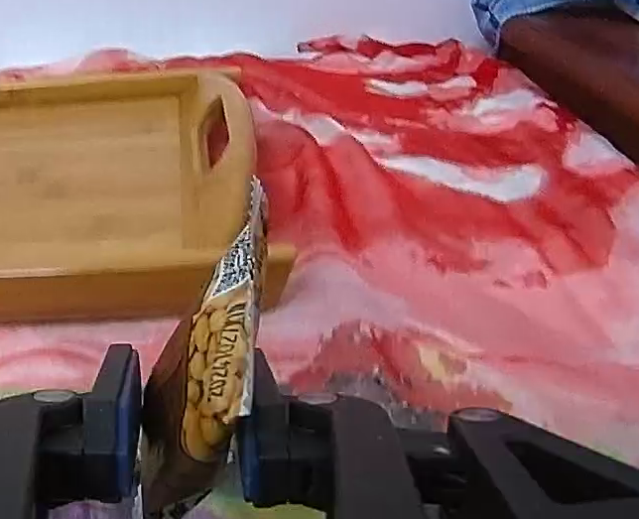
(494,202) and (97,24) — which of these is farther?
(97,24)

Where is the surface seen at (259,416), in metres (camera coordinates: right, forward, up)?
(-0.008, 0.104, -0.022)

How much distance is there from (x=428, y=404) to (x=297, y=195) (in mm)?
155

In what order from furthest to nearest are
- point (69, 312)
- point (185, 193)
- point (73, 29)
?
point (73, 29)
point (185, 193)
point (69, 312)

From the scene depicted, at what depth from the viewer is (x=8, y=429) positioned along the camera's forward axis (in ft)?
0.27

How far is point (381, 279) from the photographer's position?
0.31m

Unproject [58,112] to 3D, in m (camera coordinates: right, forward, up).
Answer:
(-0.170, 0.457, 0.096)

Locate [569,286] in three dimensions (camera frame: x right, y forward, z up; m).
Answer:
(0.113, 0.320, -0.014)

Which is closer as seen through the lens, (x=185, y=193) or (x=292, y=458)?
(x=292, y=458)

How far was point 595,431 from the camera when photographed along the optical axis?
0.24m

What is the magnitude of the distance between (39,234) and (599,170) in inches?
12.98

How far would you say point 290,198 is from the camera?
0.36 m

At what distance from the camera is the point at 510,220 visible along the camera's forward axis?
370 mm

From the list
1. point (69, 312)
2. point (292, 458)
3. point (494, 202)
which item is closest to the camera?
point (292, 458)

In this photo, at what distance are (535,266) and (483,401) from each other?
0.347 feet

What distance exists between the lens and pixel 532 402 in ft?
0.81

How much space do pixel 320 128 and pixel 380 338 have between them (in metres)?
0.20

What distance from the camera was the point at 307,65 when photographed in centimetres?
63.6

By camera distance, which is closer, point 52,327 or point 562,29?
point 52,327

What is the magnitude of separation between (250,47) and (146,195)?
15.86 inches

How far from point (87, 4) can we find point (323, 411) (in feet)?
2.17

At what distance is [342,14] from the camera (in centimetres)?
72.0

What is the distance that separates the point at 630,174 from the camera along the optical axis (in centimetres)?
43.1
